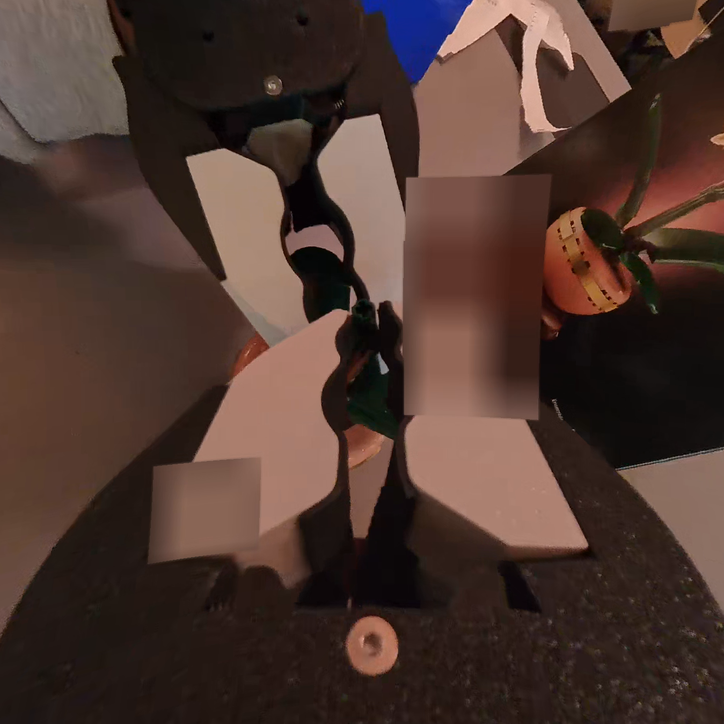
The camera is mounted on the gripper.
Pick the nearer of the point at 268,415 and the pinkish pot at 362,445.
Depth-wise, of the point at 268,415 and the pinkish pot at 362,445, the nearer is the point at 268,415.

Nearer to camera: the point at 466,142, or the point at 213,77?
In the comparison between the point at 466,142 and the point at 213,77, the closer to the camera is the point at 213,77.

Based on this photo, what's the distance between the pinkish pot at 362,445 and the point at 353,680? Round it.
The straight-line distance between the pinkish pot at 362,445 and the point at 353,680 is 15 centimetres.

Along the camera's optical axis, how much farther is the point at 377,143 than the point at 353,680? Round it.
In this image, the point at 377,143 is behind the point at 353,680 by roughly 10 centimetres.

